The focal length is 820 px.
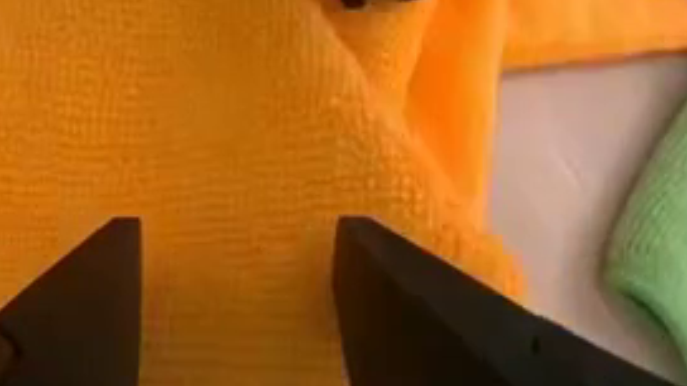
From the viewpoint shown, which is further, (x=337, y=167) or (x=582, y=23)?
(x=582, y=23)

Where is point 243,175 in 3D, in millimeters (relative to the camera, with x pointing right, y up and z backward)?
(-17, 3, -139)

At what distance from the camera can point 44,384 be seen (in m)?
0.061

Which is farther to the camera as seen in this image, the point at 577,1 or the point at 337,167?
the point at 577,1

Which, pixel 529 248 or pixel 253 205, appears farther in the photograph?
pixel 529 248

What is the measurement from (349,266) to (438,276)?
1.5cm

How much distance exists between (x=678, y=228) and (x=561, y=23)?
0.058m

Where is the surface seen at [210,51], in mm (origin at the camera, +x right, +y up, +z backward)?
(-24, 25, -144)

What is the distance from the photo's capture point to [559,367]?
7.3cm

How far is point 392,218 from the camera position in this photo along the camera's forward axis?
136 millimetres

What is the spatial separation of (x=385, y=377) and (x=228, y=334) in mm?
46

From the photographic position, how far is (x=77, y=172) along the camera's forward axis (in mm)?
139

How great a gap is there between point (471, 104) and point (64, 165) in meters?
0.085

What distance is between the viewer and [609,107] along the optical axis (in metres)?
0.238

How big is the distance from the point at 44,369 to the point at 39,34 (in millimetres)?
95

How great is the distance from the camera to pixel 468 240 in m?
0.136

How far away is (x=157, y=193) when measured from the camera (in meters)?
0.139

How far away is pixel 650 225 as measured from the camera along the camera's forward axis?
224 millimetres

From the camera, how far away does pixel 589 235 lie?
22.3 cm

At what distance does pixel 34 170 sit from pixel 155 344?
0.121 feet

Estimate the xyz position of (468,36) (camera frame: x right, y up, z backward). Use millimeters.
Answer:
(26, 33, -180)
